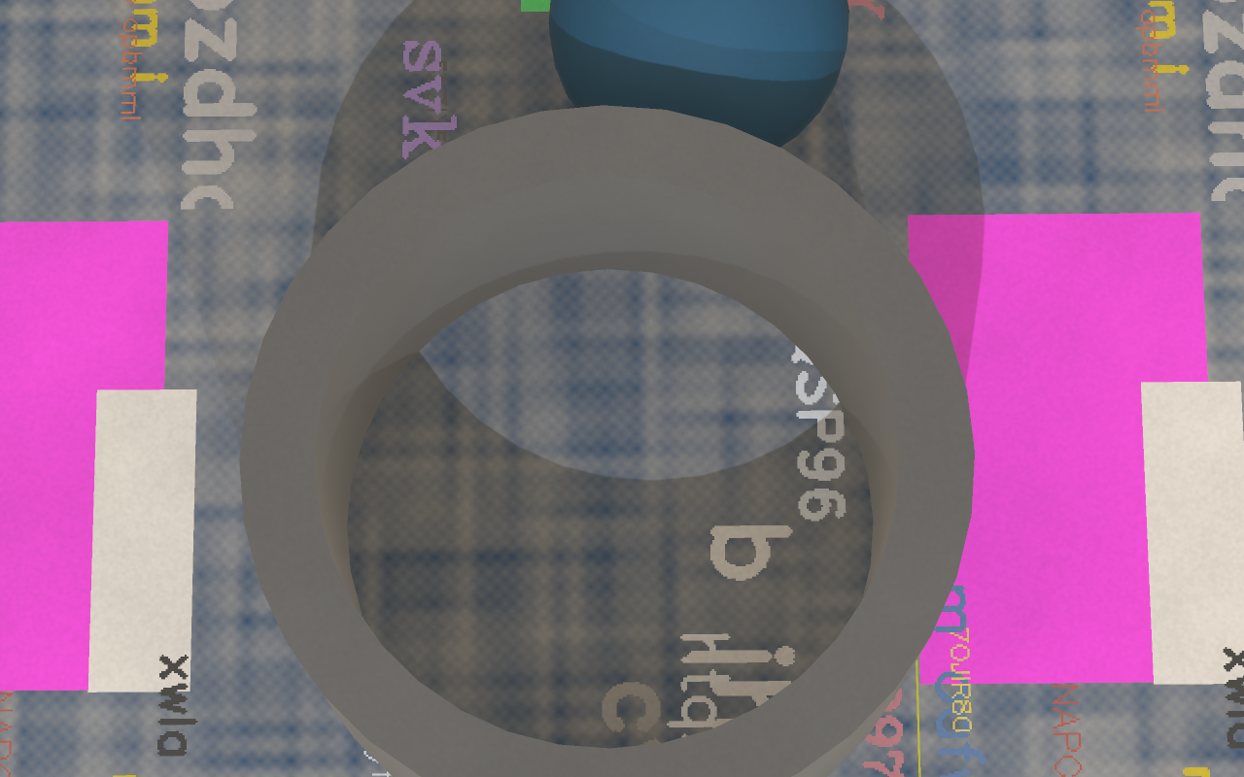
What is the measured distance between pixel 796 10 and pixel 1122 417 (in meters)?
0.079

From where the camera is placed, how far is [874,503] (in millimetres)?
469

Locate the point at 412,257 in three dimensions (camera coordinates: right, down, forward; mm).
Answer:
(-28, -17, 435)

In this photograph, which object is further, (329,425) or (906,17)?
(906,17)

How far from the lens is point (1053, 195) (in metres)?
0.483

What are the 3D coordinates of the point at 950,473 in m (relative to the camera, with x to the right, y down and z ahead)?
(0.043, 0.011, 0.425)

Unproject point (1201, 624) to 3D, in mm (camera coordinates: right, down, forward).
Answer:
(83, 34, 469)

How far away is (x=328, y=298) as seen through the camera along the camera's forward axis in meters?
0.431

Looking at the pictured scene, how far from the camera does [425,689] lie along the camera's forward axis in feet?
1.376

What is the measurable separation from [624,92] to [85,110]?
0.087 metres

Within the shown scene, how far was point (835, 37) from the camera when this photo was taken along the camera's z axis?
0.458 meters

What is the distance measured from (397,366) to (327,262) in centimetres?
4.3

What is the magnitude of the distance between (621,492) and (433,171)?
0.210ft

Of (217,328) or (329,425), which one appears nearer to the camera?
(329,425)

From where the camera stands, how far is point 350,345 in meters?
0.435

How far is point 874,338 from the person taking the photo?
1.408 ft

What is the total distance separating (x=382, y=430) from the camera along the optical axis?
47.6cm

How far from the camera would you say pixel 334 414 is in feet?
1.448

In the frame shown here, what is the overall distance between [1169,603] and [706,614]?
0.067 metres
